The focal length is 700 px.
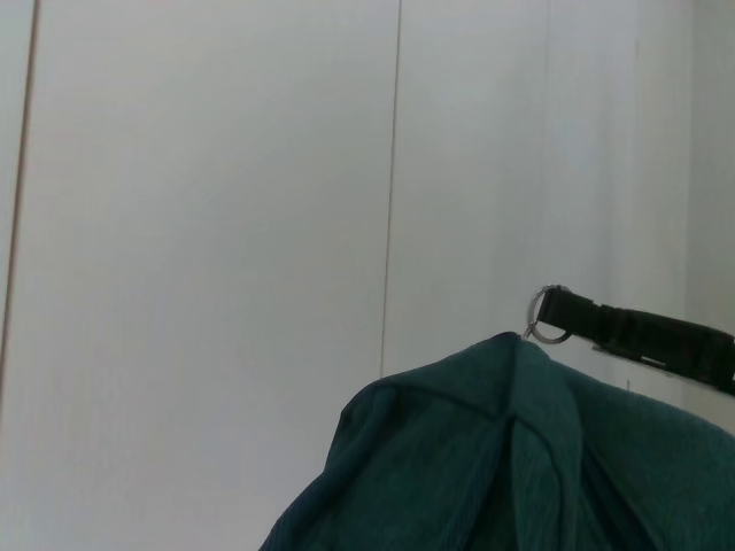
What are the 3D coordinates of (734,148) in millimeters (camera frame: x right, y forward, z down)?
(765, 1445, -267)

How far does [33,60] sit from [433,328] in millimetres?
473

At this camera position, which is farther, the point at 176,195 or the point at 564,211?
the point at 564,211

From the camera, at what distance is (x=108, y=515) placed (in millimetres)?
475

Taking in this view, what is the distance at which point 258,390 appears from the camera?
574 mm

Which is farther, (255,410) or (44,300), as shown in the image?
(255,410)

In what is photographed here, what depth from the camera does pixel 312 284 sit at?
0.62m

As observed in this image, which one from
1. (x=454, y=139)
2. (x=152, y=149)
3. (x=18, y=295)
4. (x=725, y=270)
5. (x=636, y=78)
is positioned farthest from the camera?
(x=725, y=270)

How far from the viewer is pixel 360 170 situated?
66.7cm

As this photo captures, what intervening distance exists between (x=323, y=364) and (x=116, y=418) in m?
0.20

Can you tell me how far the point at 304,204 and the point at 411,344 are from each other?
209 millimetres

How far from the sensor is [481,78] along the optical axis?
32.78 inches

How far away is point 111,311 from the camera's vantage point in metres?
0.47

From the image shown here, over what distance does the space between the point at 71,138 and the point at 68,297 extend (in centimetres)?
10.2

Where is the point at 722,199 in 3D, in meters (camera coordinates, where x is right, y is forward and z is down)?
(0.744, 1.450, -0.164)

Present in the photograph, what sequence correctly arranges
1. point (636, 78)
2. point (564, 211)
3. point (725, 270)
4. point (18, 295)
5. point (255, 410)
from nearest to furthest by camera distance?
1. point (18, 295)
2. point (255, 410)
3. point (564, 211)
4. point (636, 78)
5. point (725, 270)

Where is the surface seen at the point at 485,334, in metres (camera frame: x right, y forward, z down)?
(0.151, 0.844, 0.068)

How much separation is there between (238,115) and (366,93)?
0.540ft

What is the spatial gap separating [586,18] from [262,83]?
2.238 ft

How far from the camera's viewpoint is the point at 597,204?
109.9cm

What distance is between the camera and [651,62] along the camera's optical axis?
1290mm

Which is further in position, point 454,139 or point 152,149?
point 454,139

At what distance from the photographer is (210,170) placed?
53.5 centimetres
